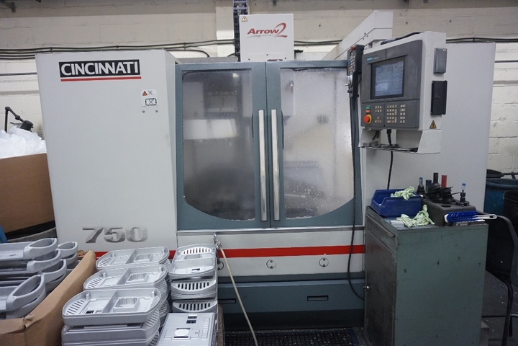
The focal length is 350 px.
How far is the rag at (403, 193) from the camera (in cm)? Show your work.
Endpoints: (390, 196), (414, 188)
True size: about 15.7 cm
Apparent size = sqrt((414 - 390)^2 + (196 - 188)^2) = 25 px
Distance = focal length * true size / apparent size = 350 * 15.7 / 25 = 219.8 cm
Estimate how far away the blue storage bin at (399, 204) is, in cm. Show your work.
Endpoints: (370, 204), (422, 203)
True size: about 33.2 cm
Apparent size = sqrt((422 - 370)^2 + (204 - 203)^2) = 52 px
Distance = focal length * true size / apparent size = 350 * 33.2 / 52 = 223.5 cm
